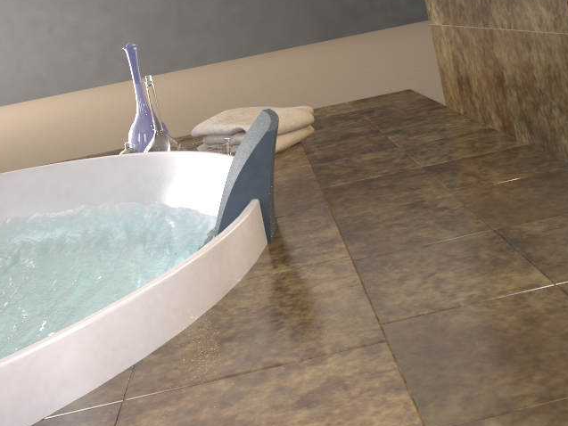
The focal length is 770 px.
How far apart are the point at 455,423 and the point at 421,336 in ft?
0.83

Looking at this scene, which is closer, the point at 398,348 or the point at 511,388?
the point at 511,388

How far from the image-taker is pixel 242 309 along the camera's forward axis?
4.09ft

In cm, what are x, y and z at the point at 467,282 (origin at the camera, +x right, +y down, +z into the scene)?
(33, 12, 149)

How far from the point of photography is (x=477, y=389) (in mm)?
1148

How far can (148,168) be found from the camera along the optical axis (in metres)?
2.29

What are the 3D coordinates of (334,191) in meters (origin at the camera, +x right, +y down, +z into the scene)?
(0.15, -0.06, 2.31)

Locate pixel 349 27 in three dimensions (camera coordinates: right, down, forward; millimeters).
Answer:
(827, -2262, 9431)

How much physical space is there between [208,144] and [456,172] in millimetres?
748

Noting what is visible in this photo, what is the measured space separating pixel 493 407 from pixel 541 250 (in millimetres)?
540

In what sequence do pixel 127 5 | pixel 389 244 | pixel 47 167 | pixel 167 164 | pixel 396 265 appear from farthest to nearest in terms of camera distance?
pixel 127 5, pixel 47 167, pixel 167 164, pixel 389 244, pixel 396 265

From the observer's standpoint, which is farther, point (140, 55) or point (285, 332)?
point (140, 55)

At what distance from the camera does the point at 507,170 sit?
7.02ft

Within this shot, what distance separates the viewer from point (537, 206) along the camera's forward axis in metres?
1.81

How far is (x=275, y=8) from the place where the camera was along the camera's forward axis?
30.6ft

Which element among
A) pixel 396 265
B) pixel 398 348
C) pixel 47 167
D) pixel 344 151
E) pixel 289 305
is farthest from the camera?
pixel 344 151

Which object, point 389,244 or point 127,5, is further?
point 127,5

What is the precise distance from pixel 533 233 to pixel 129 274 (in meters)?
0.83

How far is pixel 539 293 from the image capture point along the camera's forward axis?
54.5 inches

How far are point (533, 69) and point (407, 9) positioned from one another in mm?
7619

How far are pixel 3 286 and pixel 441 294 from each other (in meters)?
0.96

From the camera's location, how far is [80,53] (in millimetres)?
9342

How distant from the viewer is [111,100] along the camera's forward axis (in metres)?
7.09
